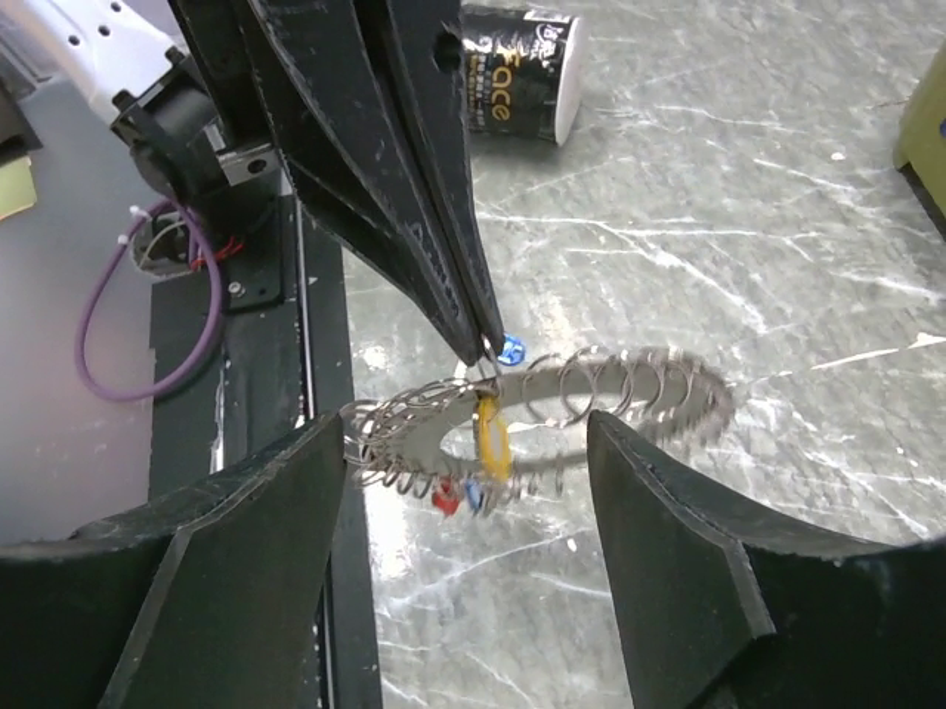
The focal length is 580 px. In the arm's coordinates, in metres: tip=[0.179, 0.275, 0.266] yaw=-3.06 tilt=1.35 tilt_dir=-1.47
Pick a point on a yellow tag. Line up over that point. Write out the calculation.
Yellow tag: at (491, 414)
Going straight down, the gripper lands at: (518, 561)
Error right in the image ~ 0.004 m
Error up in the image ~ 0.013 m
Image right, in the arm's axes = (cos(yaw), sin(yaw)) = (cos(-3.06), sin(-3.06)) = (-0.997, -0.082)
Image up, in the arm's axes = (-sin(yaw), cos(yaw)) = (0.082, -0.997)
Move = error right * image right + error up * image up = 0.004 * (-0.997, -0.082) + 0.013 * (0.082, -0.997) = (-0.003, -0.013) m
New position = tip + move = (0.179, 0.275) + (-0.003, -0.013) = (0.176, 0.262) m
Distance to move = sqrt((-0.003)**2 + (-0.013)**2) = 0.013 m
Lined up before the move (within 0.02 m)? 0.013 < 0.02, so yes
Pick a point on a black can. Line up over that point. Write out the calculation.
Black can: at (523, 52)
Going straight down, the gripper lands at: (518, 561)
Error right in the image ~ 0.018 m
Error up in the image ~ 0.362 m
Image right, in the arm's axes = (cos(yaw), sin(yaw)) = (cos(-3.06), sin(-3.06)) = (-0.997, -0.082)
Image up, in the arm's axes = (-sin(yaw), cos(yaw)) = (0.082, -0.997)
Move = error right * image right + error up * image up = 0.018 * (-0.997, -0.082) + 0.362 * (0.082, -0.997) = (0.012, -0.362) m
New position = tip + move = (0.179, 0.275) + (0.012, -0.362) = (0.191, -0.087) m
Distance to move = sqrt(0.012**2 + (-0.362)**2) = 0.362 m
Lined up before the move (within 0.02 m)? 0.362 >= 0.02, so no
